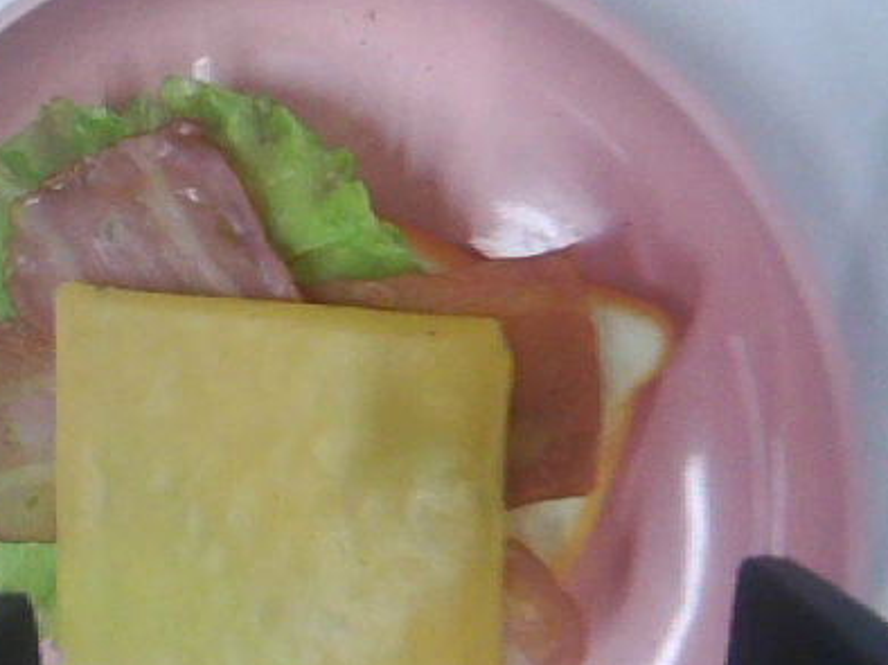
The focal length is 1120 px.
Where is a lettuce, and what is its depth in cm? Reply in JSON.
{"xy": [314, 208], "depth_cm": 19.7}
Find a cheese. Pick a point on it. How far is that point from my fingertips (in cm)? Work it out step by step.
Where the fingertips would meet: pixel (365, 657), depth ≈ 12.0 cm
Cheese: pixel (280, 472), depth ≈ 18.9 cm
Ahead = object depth - fingertip depth = 18.9 - 12.0 = 6.9 cm
Right of the fingertips ≈ -1.4 cm
Down from the fingertips ≈ -1.3 cm
Straight-line distance = √(ahead² + right² + down²) = √(6.9² + (-1.4)² + (-1.3)²) = 7.2 cm
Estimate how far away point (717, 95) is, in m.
0.20
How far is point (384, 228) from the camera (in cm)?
19.3
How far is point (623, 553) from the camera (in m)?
0.21
